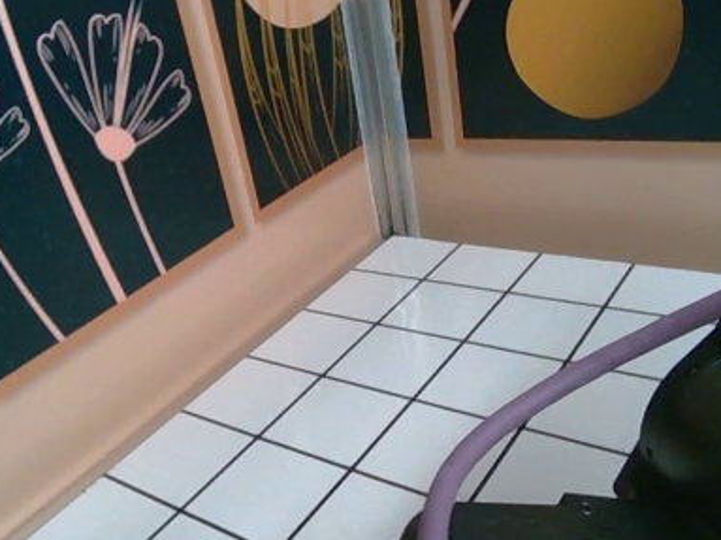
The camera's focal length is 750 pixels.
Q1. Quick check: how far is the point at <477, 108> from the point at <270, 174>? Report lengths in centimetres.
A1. I'd say 26.3 cm.

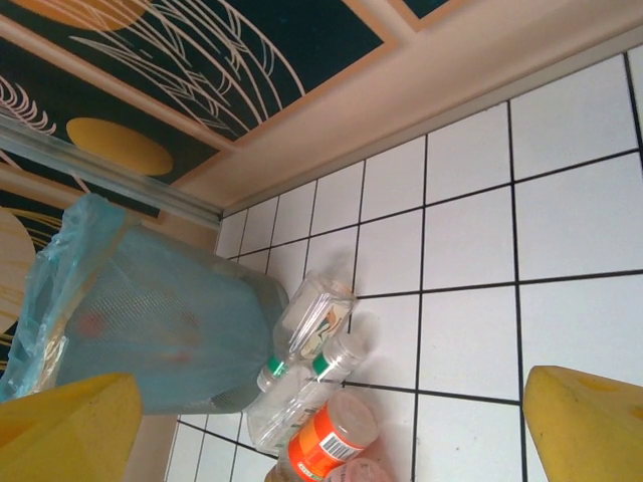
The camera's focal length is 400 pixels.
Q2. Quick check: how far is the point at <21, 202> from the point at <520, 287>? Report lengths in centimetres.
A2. I'd say 77.5 cm.

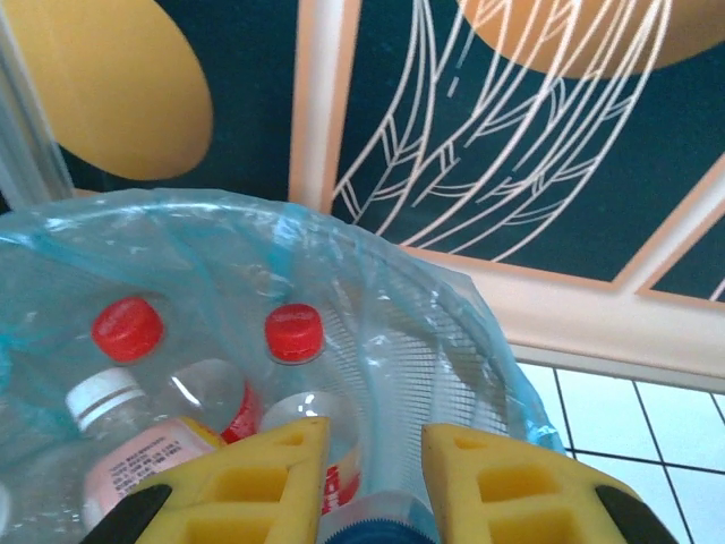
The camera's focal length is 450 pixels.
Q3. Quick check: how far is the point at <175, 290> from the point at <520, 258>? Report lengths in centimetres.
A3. I'd say 35.0 cm.

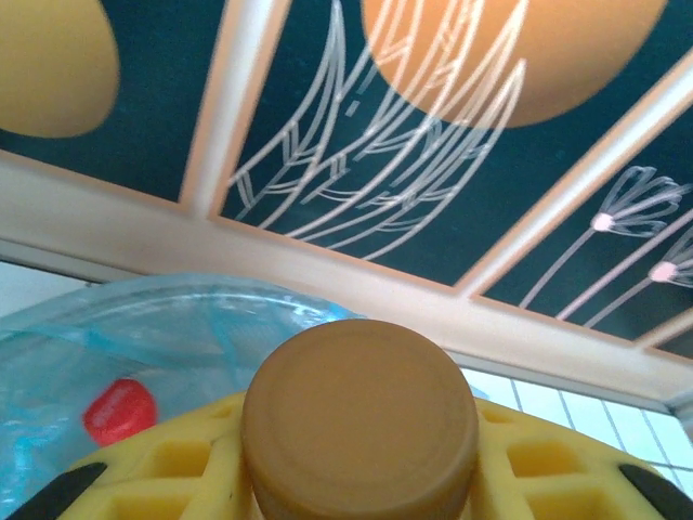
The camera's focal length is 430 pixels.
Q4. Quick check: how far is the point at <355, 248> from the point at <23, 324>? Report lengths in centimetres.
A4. I'd say 37.9 cm.

